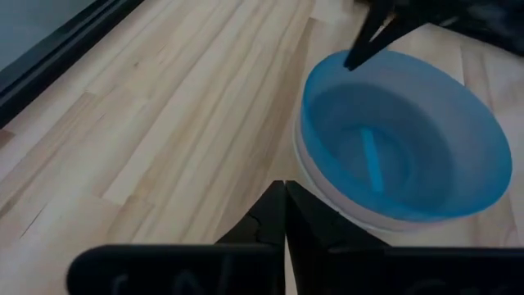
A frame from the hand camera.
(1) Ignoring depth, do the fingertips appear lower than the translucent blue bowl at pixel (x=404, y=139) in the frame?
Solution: Yes.
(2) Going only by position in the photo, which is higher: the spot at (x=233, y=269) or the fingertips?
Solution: The fingertips.
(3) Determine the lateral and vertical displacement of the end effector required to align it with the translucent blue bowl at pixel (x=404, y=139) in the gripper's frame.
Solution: 5.7 inches to the right, 1.3 inches down.
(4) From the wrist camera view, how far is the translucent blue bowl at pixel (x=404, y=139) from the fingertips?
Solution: 9.2 inches.
